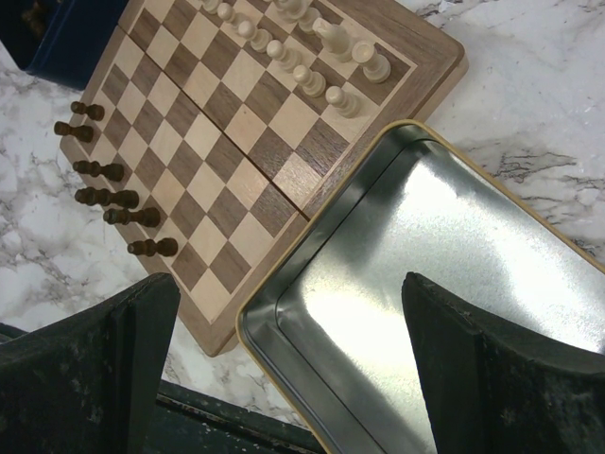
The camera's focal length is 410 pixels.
[INFO] true distance the spot at pixel 118,233 to the spot at pixel 152,365: 33 centimetres
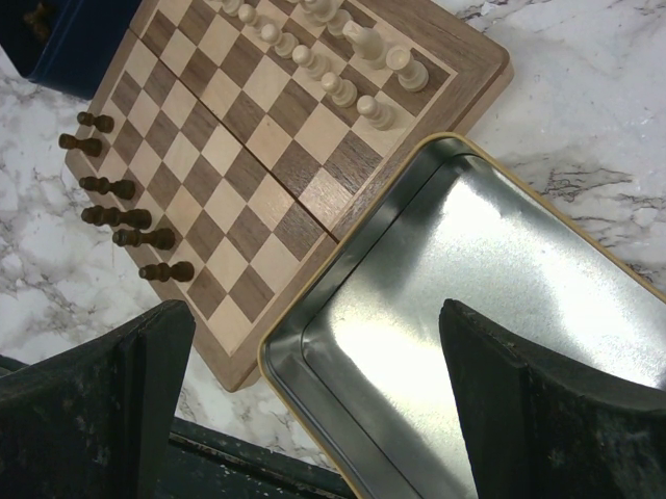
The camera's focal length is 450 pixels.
[INFO] true distance the spot at pixel 252,391 to the spot at pixel 216,183: 16 centimetres
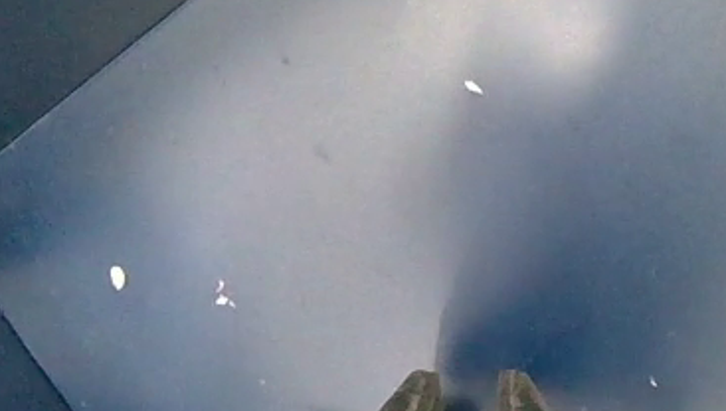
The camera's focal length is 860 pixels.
[INFO] true distance the spot at pixel 190,127 to the spot at pixel 416,46: 5 centimetres
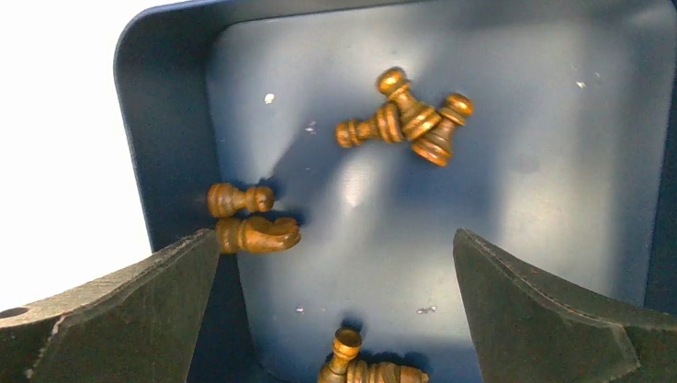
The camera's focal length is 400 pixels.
[INFO] true distance the spot at pixel 569,355 to the spot at pixel 148,5: 20 centimetres
